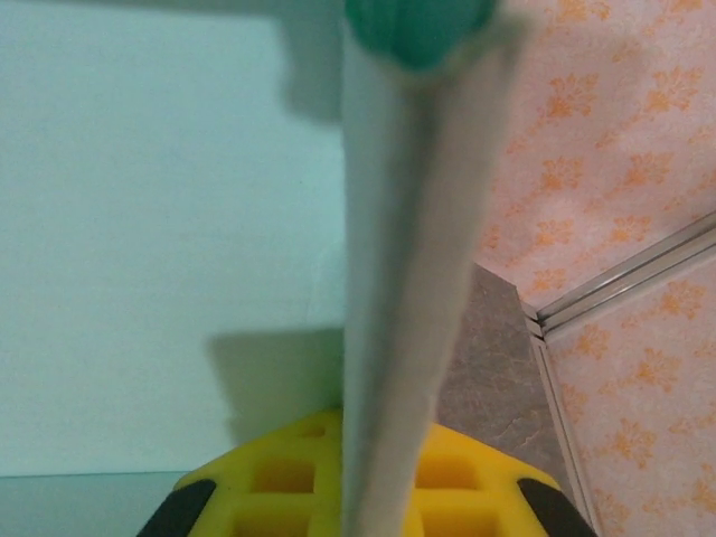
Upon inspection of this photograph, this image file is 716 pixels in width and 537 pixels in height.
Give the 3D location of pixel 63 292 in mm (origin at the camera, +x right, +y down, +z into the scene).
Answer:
(-66, 6, 95)

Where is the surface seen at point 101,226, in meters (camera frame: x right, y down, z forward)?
(-0.051, -0.008, 0.086)

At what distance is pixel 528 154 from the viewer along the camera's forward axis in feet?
1.56

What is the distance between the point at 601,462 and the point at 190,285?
2.005ft

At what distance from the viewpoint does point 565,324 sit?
0.66 m

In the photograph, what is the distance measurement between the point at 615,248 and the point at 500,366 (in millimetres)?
242

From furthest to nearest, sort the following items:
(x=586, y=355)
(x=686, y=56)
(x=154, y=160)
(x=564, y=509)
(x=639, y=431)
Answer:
(x=586, y=355) → (x=639, y=431) → (x=686, y=56) → (x=154, y=160) → (x=564, y=509)

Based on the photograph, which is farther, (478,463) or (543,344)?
(543,344)

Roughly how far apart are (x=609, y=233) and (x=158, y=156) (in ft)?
1.98

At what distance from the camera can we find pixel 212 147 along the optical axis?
0.252ft

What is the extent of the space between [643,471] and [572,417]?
10.7 cm

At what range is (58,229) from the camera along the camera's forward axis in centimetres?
8.5

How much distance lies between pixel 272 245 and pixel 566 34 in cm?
40.8

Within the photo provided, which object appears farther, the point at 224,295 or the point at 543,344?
the point at 543,344

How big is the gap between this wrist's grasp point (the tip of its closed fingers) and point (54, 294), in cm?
7.4

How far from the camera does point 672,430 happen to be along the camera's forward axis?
1.620ft

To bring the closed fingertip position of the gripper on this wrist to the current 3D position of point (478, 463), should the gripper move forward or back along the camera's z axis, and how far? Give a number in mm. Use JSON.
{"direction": "back", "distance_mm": 25}

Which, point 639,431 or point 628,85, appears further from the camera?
point 639,431

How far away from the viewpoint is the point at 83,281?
0.09 meters

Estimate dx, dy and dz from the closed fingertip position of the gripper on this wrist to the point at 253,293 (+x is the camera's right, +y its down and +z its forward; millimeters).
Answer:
(-24, -29, 1)

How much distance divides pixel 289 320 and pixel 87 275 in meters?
0.04

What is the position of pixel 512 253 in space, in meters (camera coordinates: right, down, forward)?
(0.204, -0.016, 0.593)

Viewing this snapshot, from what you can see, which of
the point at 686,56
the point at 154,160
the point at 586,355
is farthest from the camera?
the point at 586,355

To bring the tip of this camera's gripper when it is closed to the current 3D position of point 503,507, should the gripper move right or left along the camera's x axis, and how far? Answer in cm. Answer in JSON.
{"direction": "right", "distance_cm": 1.8}

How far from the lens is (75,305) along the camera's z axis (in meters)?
0.10

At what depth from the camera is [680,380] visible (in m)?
0.51

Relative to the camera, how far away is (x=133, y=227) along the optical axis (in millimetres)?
86
